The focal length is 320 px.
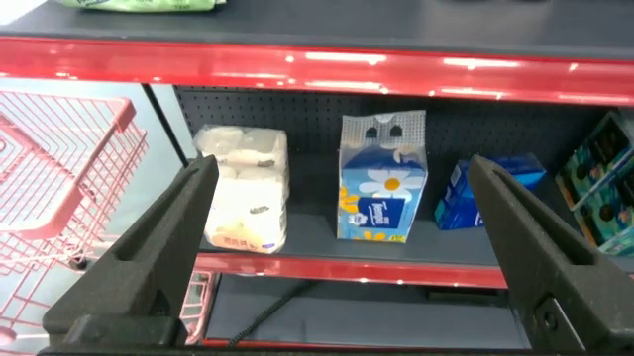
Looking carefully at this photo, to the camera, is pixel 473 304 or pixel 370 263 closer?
pixel 370 263

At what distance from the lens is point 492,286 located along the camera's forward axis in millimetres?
609

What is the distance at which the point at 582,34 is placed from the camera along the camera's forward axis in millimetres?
326

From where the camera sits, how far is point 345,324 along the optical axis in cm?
92.2

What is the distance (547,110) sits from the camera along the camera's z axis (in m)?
0.673

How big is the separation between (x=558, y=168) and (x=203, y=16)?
0.819m

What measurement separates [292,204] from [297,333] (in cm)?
43.3

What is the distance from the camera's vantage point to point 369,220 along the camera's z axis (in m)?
0.586

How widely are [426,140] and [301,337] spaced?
62.6 cm

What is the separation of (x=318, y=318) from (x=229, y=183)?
57.5cm

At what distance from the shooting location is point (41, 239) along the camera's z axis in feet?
1.497

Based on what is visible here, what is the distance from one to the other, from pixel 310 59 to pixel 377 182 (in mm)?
256

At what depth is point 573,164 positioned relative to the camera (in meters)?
0.695

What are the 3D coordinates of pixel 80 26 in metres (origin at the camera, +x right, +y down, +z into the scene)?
(-0.256, -0.167, 0.347)

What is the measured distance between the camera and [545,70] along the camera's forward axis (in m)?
0.306

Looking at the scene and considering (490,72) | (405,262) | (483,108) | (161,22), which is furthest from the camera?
(483,108)

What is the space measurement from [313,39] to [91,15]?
10.57 inches

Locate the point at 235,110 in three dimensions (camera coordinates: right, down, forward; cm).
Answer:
(-18.6, -15.7, 73.0)

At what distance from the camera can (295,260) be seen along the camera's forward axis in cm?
61.8

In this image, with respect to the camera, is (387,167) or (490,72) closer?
(490,72)

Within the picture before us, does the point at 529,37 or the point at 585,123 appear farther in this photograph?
the point at 585,123

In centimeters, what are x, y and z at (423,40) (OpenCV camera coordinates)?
(10.1, -13.5, 31.1)

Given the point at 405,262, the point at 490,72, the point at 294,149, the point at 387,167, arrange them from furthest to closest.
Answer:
the point at 294,149 → the point at 405,262 → the point at 387,167 → the point at 490,72
